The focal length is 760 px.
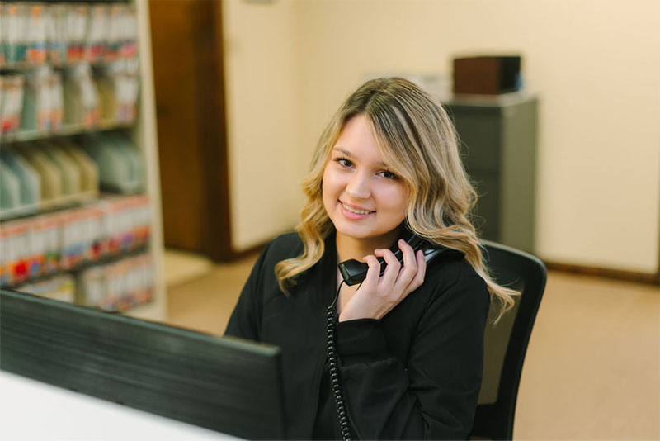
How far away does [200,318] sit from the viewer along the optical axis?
3.81 metres

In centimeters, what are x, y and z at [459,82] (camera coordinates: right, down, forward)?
(69, -73, 402)

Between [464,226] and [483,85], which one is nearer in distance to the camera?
[464,226]

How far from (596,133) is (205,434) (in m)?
3.60

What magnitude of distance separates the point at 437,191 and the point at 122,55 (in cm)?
238

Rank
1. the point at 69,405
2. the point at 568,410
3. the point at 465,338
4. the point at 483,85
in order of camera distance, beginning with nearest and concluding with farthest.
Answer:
the point at 69,405, the point at 465,338, the point at 568,410, the point at 483,85

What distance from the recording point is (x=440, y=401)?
125 cm

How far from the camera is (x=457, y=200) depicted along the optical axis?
1403mm

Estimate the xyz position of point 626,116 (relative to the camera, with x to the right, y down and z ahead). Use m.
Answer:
(1.56, -0.55, 3.97)

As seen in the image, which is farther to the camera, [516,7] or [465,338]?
[516,7]

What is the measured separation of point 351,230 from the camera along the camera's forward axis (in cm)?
138

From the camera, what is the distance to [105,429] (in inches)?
38.3

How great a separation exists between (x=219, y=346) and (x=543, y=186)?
12.3ft

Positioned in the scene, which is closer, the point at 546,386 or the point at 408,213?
the point at 408,213

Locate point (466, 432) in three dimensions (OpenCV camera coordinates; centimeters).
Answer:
(23, 36, 129)

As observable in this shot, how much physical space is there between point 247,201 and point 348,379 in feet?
11.5

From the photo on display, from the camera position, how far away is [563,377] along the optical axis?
310 centimetres

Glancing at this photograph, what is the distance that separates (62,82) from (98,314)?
267 centimetres

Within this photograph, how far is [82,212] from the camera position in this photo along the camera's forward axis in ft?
11.0

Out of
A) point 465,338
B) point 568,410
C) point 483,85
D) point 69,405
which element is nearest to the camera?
point 69,405

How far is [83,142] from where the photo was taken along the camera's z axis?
359 cm

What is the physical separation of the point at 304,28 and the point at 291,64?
0.24 m

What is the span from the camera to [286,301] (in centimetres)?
151
